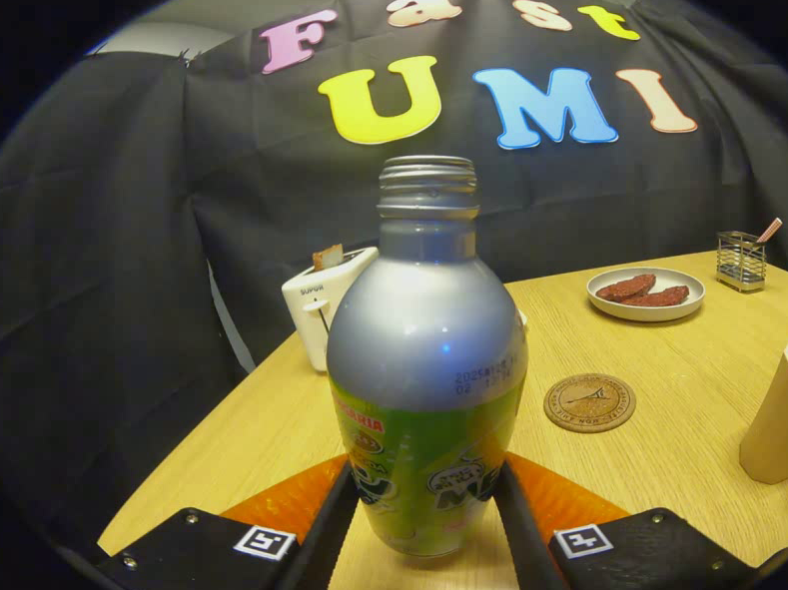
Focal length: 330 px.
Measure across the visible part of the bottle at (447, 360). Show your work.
Real size ≈ 5.8 cm
Edges: (329, 328), (524, 381)
Size in pixels = sqrt((524 - 329)^2 + (381 - 328)^2) = 202 px
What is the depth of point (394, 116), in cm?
61.4
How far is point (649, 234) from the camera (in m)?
0.684
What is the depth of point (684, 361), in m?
0.279
